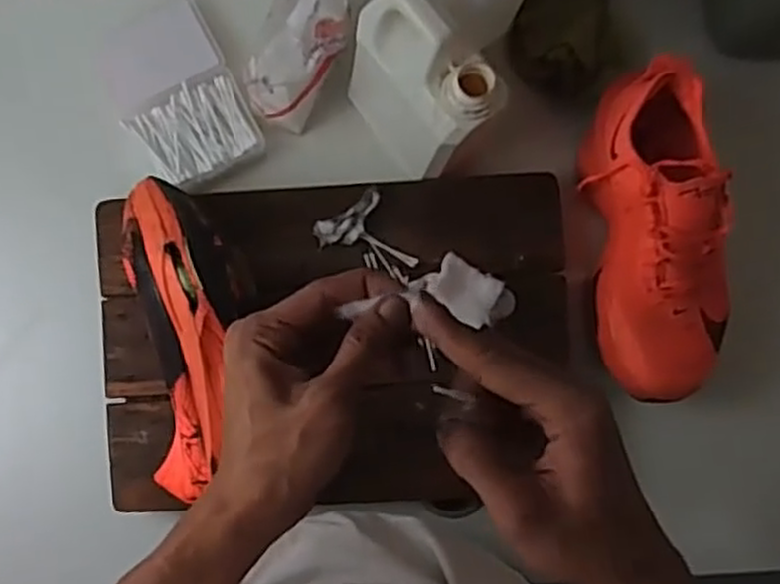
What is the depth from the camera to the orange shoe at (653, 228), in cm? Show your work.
Edge pixels: (642, 68), (683, 399)
True size parallel to the image plane ≈ 28.8 cm
Apparent size = √((683 - 642)² + (399 - 68)²) = 334 px
Focal length ≈ 760 px
Depth = focal length × true size / apparent size = 760 × 28.8 / 334 = 65.5 cm
